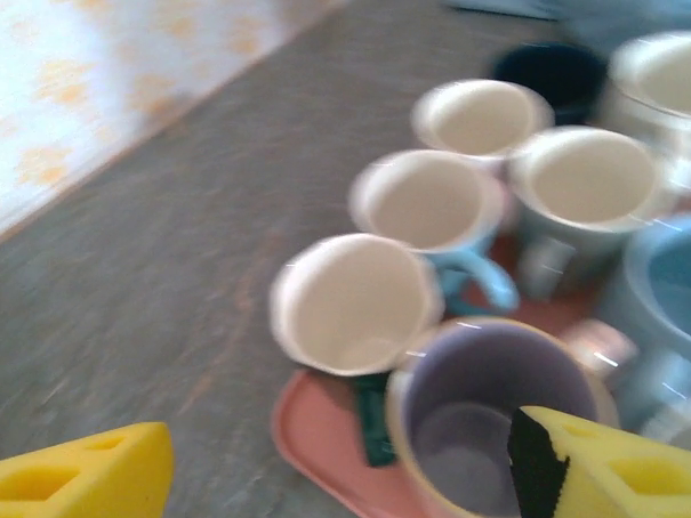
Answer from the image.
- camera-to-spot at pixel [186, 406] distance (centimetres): 33.3
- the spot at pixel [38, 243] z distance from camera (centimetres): 46.6
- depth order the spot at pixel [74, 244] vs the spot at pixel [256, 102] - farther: spot at pixel [256, 102]
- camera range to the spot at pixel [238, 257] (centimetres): 40.9
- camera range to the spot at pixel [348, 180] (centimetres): 44.1
